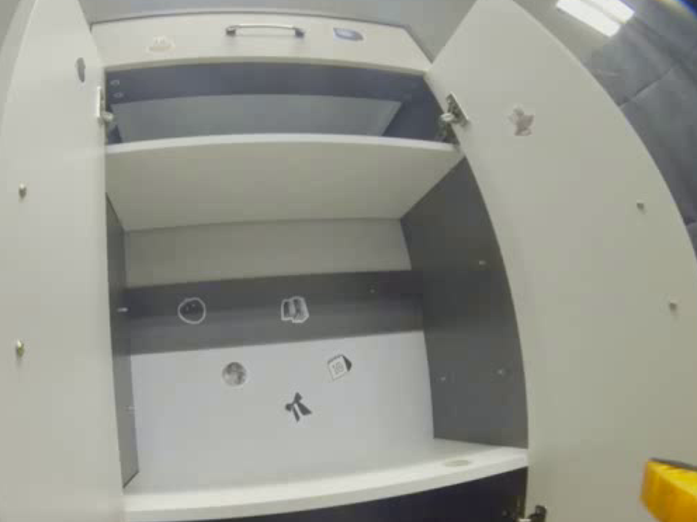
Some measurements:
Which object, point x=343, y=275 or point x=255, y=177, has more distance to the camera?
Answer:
point x=343, y=275
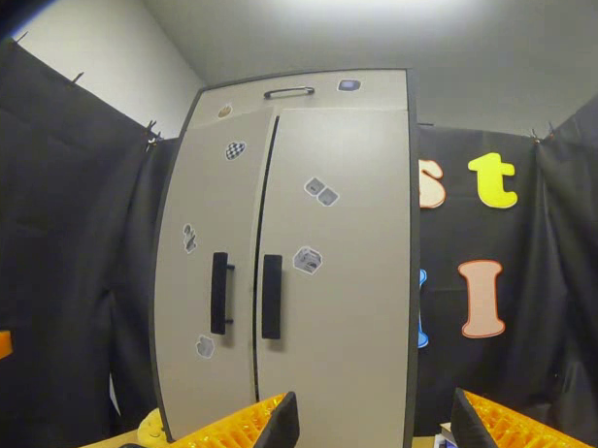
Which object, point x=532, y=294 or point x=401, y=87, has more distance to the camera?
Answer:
point x=532, y=294
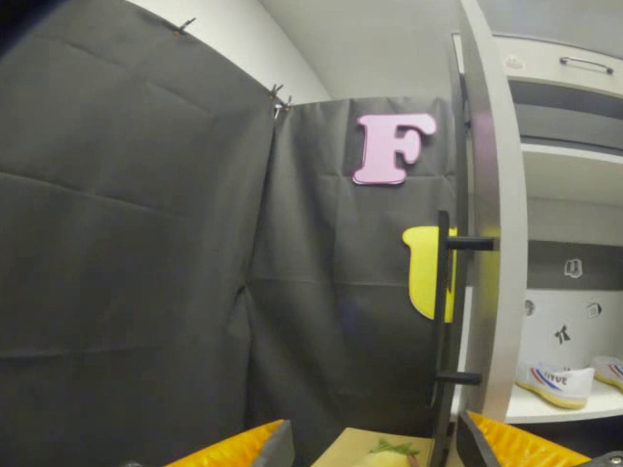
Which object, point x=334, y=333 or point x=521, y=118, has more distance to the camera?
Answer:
point x=334, y=333
